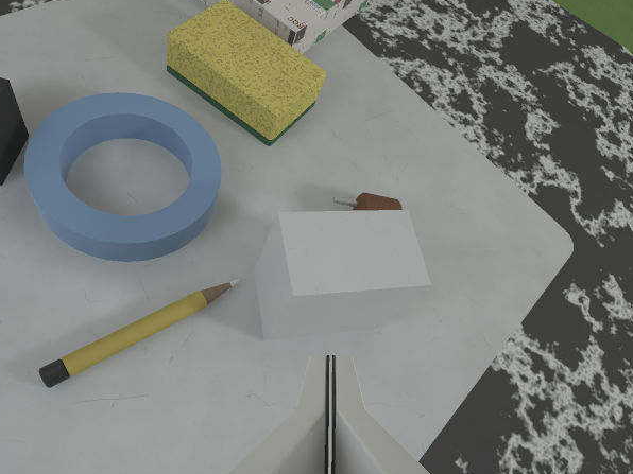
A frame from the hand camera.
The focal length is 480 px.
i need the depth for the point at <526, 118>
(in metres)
0.467 metres
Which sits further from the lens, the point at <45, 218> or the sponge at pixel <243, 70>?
the sponge at pixel <243, 70>
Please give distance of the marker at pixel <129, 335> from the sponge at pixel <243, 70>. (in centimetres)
19.6 centimetres
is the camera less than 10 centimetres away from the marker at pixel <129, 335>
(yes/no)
no
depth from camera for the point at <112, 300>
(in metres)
0.274 metres
